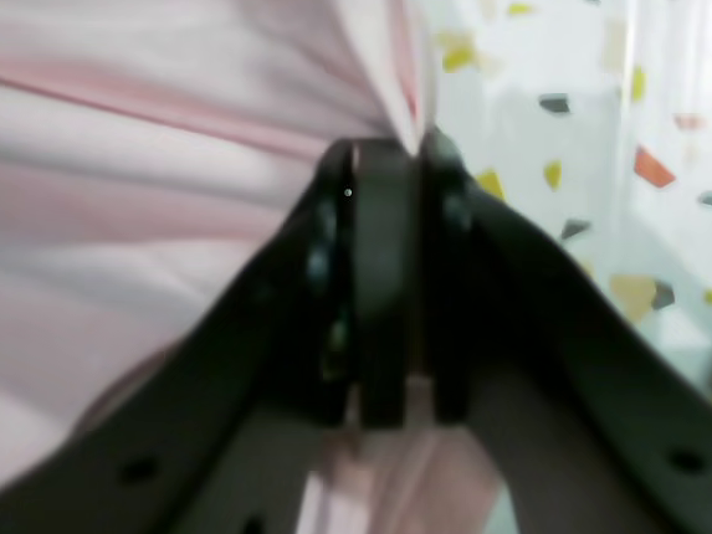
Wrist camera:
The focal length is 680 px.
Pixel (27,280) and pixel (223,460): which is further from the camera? pixel (27,280)
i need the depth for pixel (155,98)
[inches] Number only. 6.7
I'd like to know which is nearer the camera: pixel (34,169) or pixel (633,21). pixel (34,169)
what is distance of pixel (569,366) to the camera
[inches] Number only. 2.6
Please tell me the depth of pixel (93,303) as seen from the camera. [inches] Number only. 6.7
